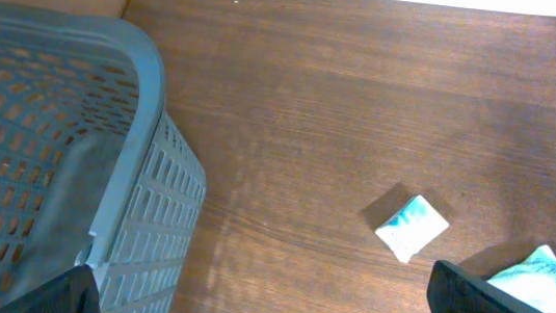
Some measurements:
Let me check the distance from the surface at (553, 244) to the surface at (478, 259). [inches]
My estimate is 3.6 in.

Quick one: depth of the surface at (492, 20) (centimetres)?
53.3 cm.

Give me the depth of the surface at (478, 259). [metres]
Depth: 0.435 m.

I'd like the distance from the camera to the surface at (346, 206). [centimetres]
That's 47.3 cm.

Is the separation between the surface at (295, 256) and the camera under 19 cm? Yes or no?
No

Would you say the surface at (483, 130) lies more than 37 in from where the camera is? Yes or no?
No

